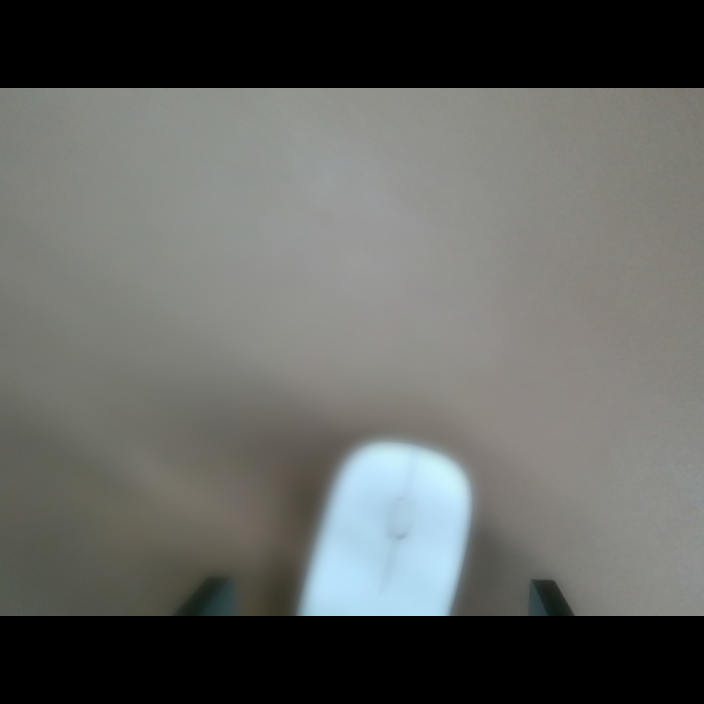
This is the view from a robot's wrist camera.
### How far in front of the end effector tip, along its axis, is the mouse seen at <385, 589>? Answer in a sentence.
The fingertips would draw even with the mouse seen at <385, 589> after a forward move of 40 millimeters.

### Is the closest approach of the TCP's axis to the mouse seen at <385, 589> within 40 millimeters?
Yes.

